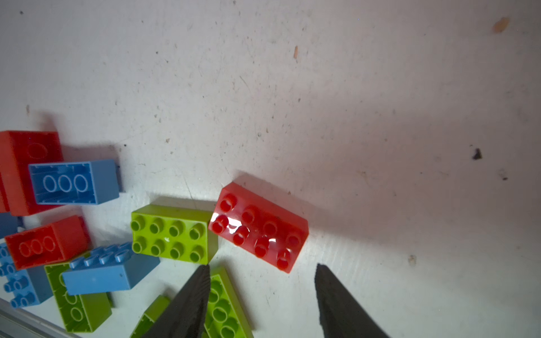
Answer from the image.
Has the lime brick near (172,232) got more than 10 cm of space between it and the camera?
yes
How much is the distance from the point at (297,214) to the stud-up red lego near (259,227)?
3.1 cm
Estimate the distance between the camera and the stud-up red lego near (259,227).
12.6 cm
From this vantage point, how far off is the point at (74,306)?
17.0 cm
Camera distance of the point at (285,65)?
12.7 cm
